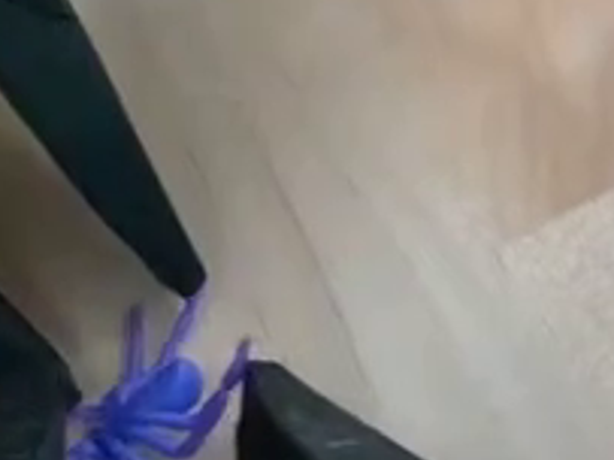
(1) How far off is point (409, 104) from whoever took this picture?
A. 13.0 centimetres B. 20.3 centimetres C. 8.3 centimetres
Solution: A
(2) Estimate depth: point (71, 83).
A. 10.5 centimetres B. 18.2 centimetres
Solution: A
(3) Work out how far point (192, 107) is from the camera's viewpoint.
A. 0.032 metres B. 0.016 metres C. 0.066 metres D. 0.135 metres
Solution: D
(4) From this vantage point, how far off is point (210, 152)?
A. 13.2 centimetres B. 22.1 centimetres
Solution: A
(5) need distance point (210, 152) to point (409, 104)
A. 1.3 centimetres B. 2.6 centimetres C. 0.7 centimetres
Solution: B
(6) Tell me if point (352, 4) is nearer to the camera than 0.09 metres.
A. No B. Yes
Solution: A
